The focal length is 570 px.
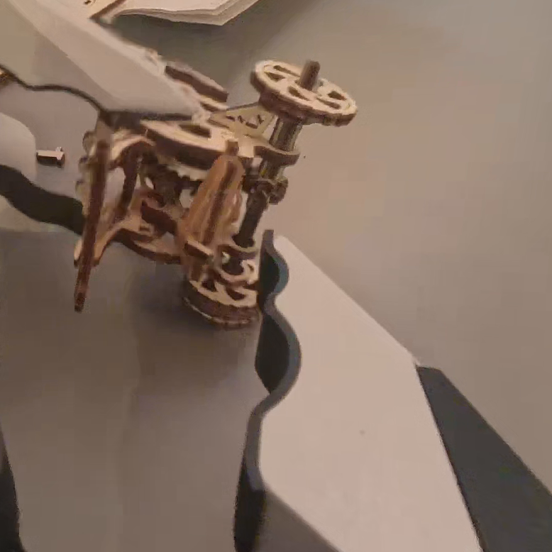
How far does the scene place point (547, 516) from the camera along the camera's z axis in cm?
7.8

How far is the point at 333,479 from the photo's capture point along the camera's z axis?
0.08 meters

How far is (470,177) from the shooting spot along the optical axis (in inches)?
10.40

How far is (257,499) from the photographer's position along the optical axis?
0.07 metres

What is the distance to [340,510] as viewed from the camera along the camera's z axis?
0.238ft

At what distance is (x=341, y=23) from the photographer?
0.32 meters
